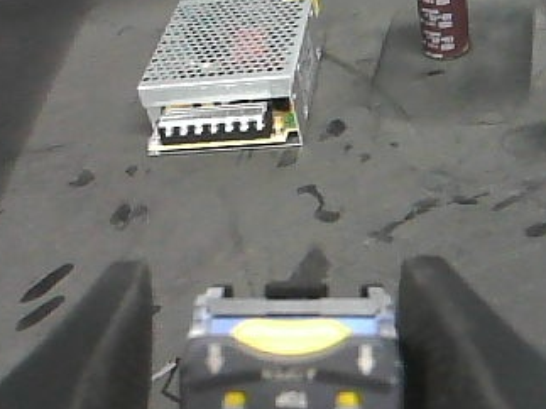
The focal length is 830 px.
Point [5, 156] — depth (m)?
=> Point [5, 156] sits 0.548 metres from the camera.
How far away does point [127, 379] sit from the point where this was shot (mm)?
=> From the lens, point [127, 379] is about 101 millimetres away.
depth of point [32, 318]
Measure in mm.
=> Measured from the camera, point [32, 318] is 431 millimetres away.
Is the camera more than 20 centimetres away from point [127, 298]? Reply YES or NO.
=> NO
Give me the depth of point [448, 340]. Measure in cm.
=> The range from the camera to point [448, 340] is 9.4 centimetres.
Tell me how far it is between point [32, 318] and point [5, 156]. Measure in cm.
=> Straight-line distance, point [32, 318] to point [5, 156]: 15.7 centimetres.
